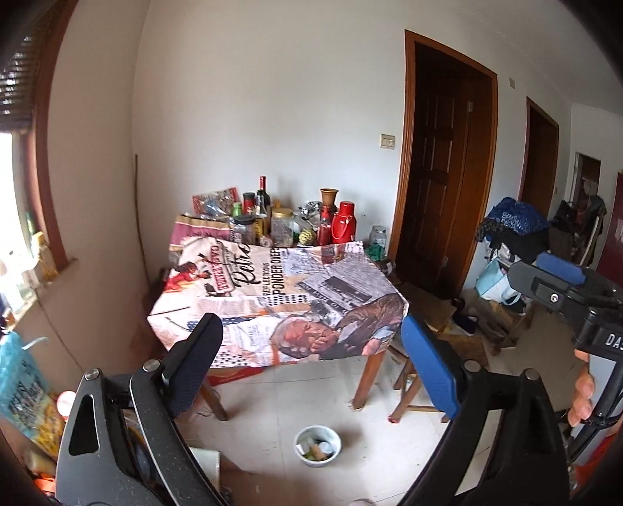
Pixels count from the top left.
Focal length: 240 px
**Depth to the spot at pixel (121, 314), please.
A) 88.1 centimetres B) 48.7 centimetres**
A)

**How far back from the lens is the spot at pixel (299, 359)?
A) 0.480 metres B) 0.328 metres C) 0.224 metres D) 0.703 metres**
D)

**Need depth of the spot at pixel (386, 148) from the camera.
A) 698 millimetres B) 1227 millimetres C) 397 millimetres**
B)

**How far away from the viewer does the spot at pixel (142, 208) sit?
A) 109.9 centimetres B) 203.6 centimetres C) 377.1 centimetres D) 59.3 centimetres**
A)

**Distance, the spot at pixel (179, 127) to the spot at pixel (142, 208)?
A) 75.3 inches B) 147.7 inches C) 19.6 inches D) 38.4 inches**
C)

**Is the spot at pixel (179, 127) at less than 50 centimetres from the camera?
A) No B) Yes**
A)

